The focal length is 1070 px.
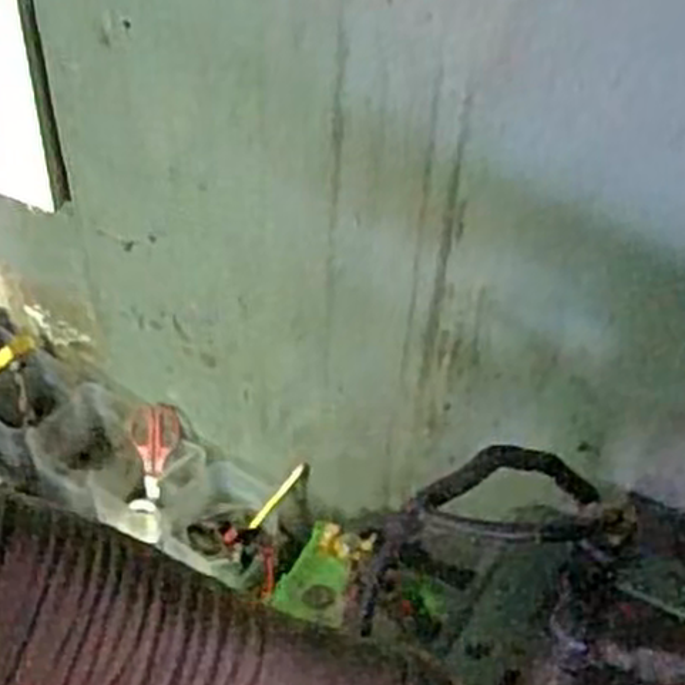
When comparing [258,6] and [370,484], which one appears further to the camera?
[370,484]

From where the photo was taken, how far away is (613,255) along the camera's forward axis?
0.701 m

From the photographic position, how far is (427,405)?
0.872 m

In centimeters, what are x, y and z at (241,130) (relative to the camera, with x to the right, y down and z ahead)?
(-7.6, -15.7, 79.1)

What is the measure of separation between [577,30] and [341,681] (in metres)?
0.415

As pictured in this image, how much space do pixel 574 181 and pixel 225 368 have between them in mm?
421

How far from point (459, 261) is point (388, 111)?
0.121 meters

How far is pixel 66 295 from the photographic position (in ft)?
3.554

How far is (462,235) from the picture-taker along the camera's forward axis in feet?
2.459

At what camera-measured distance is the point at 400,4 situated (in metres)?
0.657

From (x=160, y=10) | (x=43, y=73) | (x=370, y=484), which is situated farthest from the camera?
(x=370, y=484)

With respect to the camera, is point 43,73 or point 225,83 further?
point 43,73

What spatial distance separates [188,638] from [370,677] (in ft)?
0.202

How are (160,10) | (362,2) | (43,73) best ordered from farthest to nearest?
(43,73) > (160,10) > (362,2)

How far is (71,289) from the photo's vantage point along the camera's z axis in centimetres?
106.1

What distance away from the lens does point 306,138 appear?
0.766 m

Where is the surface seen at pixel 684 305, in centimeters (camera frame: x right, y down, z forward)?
(21.1, -2.2, 70.2)

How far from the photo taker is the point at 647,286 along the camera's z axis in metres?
0.705

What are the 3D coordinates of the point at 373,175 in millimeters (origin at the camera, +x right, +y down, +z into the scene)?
(20, -116, 756)

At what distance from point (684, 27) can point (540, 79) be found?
8.3 cm

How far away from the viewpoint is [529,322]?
0.770 meters

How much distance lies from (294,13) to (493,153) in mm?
155

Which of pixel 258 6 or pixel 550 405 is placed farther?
pixel 550 405
